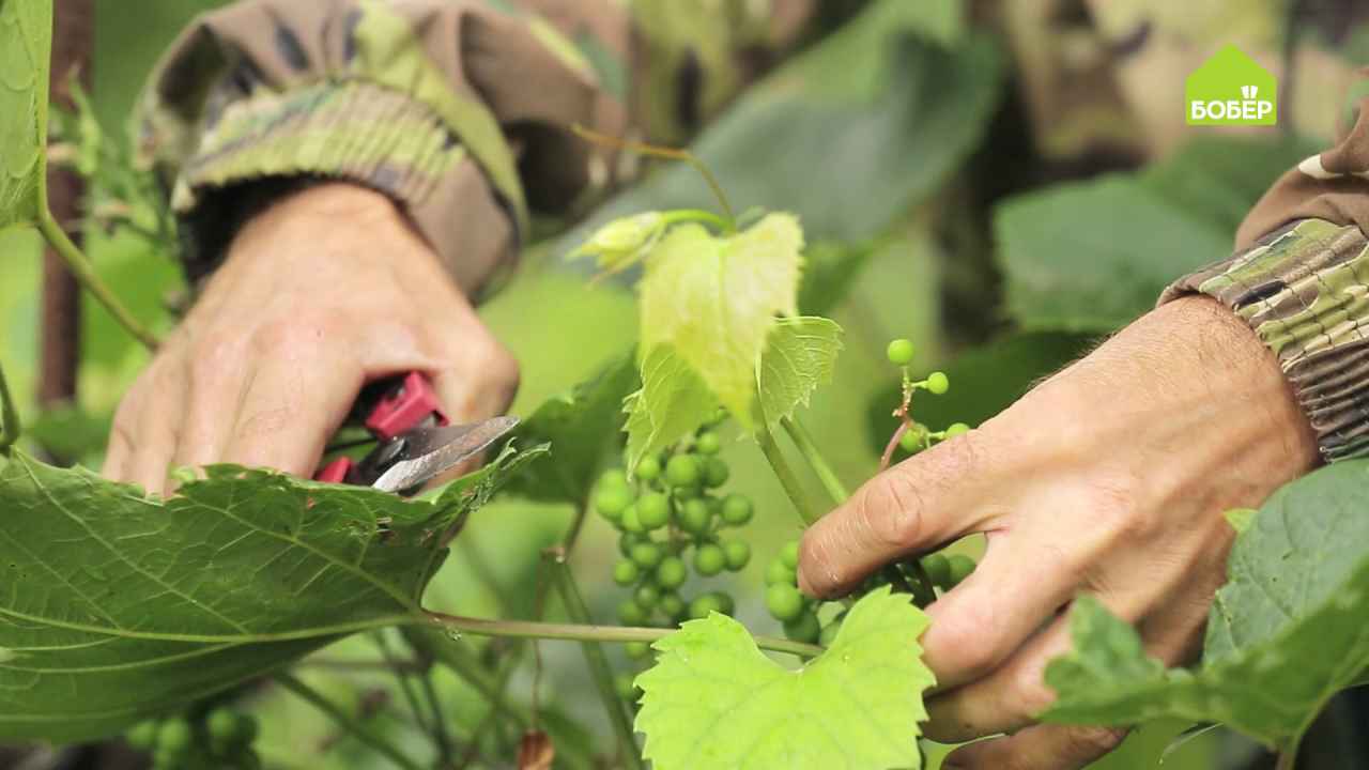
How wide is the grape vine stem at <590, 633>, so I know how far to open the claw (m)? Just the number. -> 0.004
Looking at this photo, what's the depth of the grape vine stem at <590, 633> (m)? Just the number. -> 0.550
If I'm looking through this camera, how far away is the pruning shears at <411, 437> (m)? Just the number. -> 0.598
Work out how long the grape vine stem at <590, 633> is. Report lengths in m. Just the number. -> 0.106
